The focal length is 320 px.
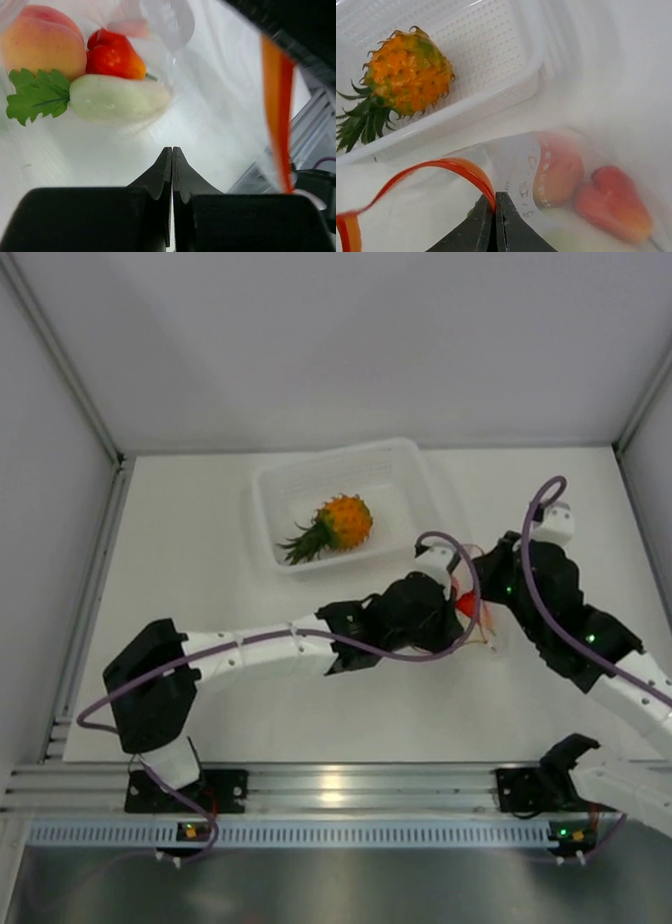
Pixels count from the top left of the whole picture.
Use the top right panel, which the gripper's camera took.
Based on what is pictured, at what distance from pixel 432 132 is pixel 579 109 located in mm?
191

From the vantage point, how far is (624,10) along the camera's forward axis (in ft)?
1.334

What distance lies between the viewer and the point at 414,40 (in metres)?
0.399

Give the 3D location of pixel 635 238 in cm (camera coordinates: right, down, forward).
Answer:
(13.2, 11.2, 30.9)

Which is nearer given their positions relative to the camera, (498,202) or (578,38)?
(498,202)

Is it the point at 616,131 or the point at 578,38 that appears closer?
the point at 616,131

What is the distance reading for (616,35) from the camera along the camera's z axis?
0.399 metres

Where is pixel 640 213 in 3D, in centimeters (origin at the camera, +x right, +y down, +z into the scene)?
(13.8, 8.9, 31.5)

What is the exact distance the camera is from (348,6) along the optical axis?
488 mm

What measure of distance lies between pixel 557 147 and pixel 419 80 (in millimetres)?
186

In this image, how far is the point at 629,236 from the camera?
1.020ft

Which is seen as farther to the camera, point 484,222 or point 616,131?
point 616,131

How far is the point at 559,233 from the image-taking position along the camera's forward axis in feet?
1.082

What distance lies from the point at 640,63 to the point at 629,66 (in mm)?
12

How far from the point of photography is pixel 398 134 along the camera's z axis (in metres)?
0.356

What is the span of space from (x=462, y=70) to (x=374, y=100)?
0.133m

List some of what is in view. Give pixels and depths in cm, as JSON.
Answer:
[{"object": "zip-top bag", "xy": [593, 201], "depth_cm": 33.0}]

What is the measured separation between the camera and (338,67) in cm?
51.5
